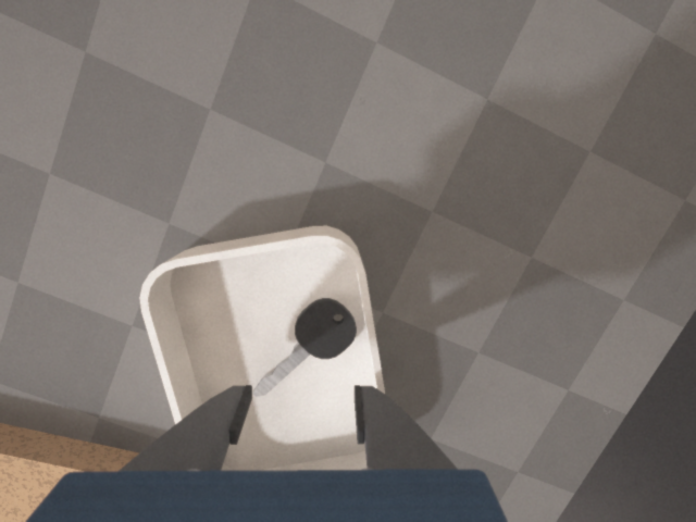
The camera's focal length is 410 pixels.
Question: Range to the key @ 313,339, in centimetres? Answer in JSON.
Answer: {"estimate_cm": 15.2}

Question: How far off is the tray @ 255,333 from whoever took this picture, in centimetres? Answer in JSON.
Answer: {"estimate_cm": 15.4}

Question: Estimate depth: the point at 665,1. Report lengths in centimetres. Answer in JSON.
Answer: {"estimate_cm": 13.7}

Question: Guess how far the point at 286,36 is from the lens. Report lengths in centimetres. Answer in JSON.
Answer: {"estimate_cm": 13.4}

Question: How far away does the point at 88,293 sit from the point where this was shot, in centimetres? Answer in JSON.
Answer: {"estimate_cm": 15.1}

